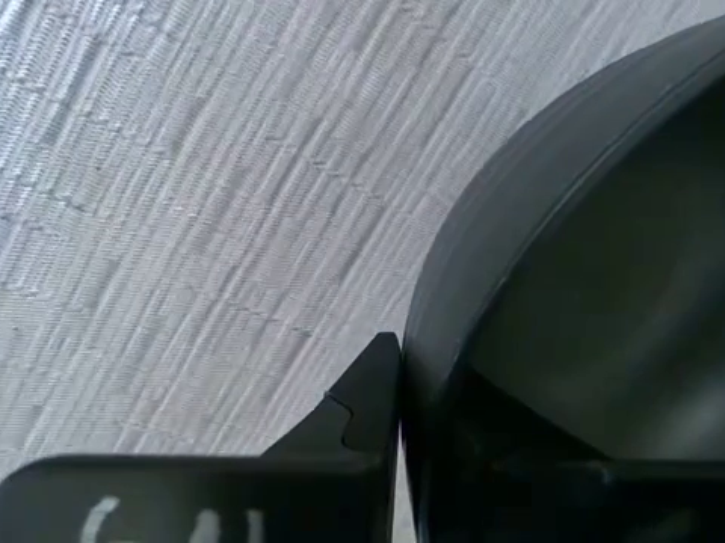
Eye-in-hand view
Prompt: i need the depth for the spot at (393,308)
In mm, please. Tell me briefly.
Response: About 191 millimetres.

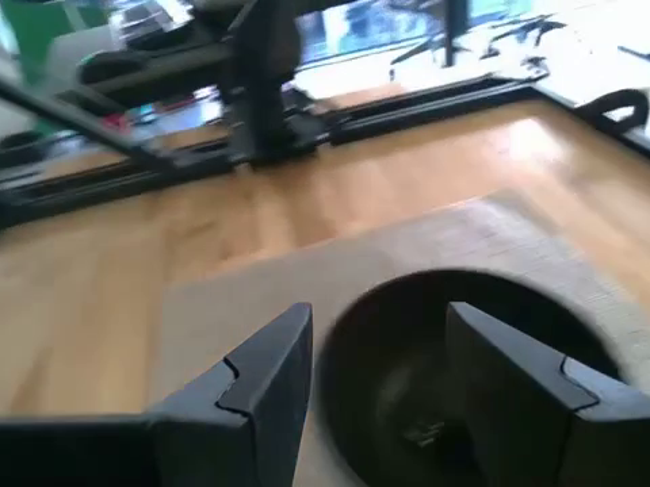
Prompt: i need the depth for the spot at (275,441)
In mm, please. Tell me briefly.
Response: About 71 millimetres.

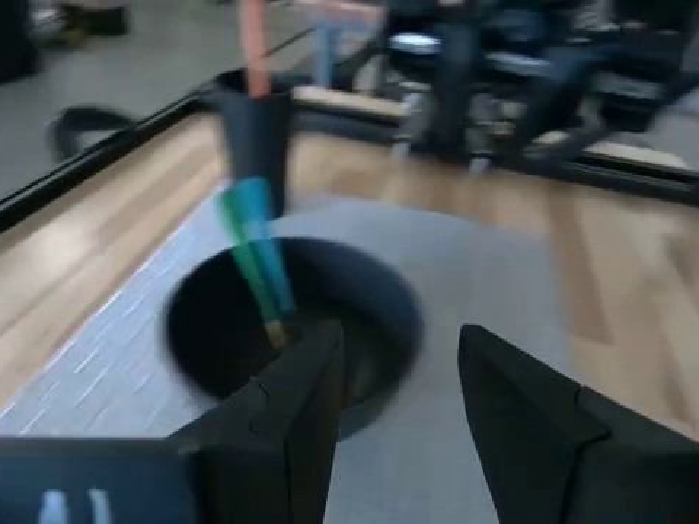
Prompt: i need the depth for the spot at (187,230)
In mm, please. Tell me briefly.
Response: About 459 millimetres.

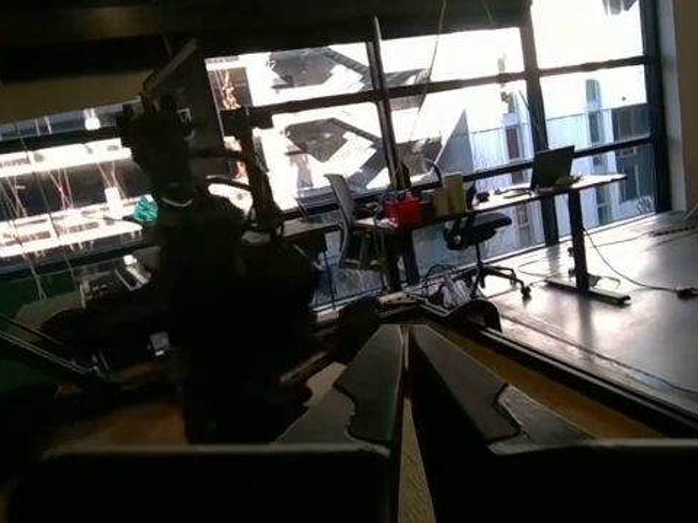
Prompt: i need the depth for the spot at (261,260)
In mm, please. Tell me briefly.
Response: About 343 millimetres.

